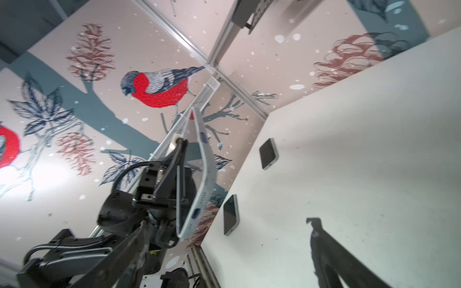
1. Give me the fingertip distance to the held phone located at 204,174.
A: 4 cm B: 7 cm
A: 4 cm
